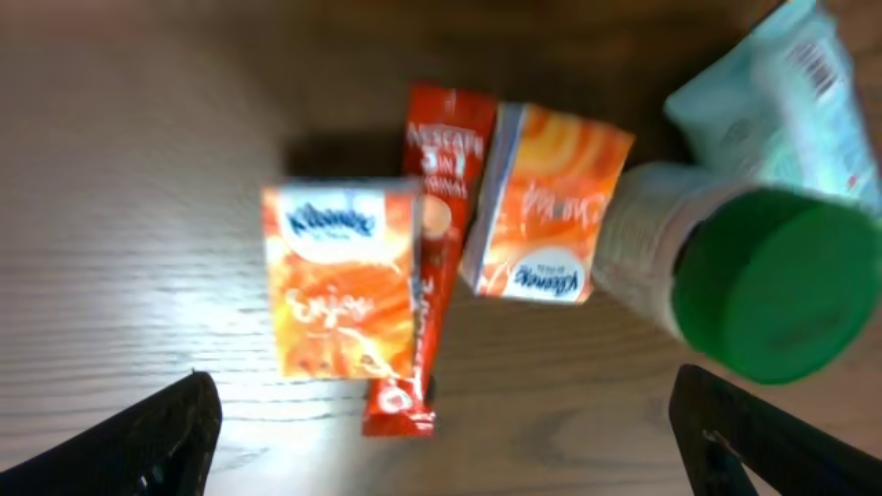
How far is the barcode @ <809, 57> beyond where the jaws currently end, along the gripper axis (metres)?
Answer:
0.139 metres
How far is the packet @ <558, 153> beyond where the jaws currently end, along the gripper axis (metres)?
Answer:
0.093 metres
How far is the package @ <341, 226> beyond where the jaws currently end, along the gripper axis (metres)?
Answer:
0.058 metres
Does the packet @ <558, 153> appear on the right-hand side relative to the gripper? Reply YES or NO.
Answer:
YES
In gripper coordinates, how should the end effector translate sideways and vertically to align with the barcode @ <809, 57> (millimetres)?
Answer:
161 millimetres to the right / 66 millimetres up
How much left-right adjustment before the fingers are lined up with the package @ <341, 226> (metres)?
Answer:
0.030 metres to the left
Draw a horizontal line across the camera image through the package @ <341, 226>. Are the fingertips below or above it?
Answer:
below
